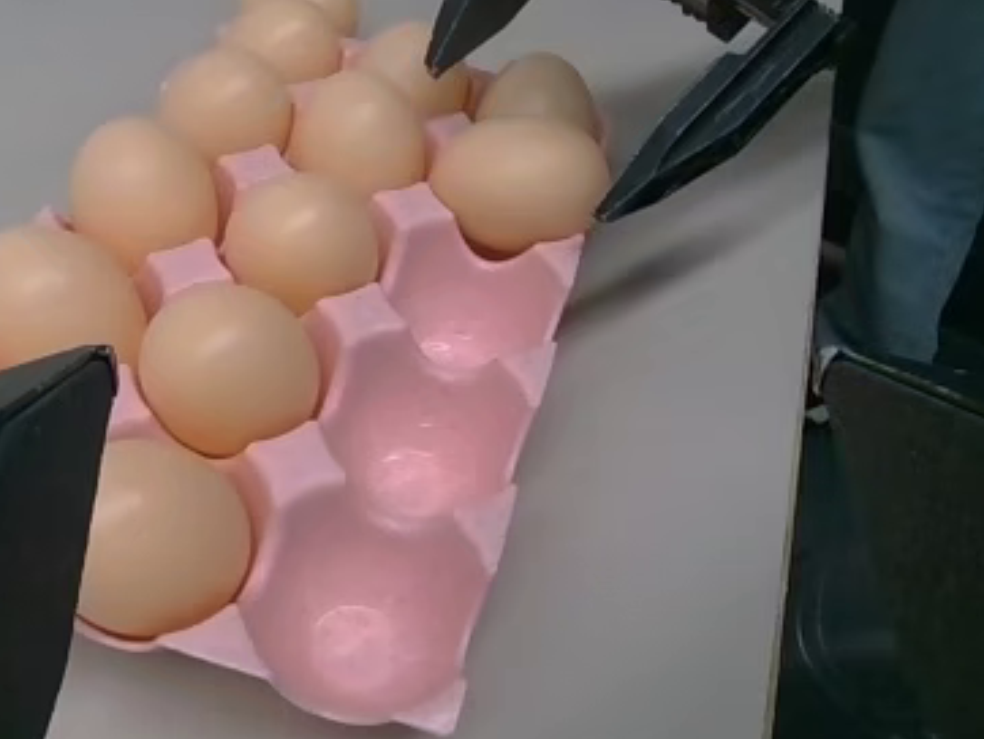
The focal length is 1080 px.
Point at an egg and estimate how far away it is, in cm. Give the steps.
Location: (232, 362)
Opposite edges: (150, 404), (301, 329)
Size in pixels = √((301 - 150)² + (404 - 329)²) = 169 px
Physical size ≈ 3.7 cm
Distance from the camera = focal length × physical size / size in pixels = 1080 × 3.7 / 169 = 23.6 cm
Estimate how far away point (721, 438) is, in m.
0.282
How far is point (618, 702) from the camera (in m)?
0.225
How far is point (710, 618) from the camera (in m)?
0.243
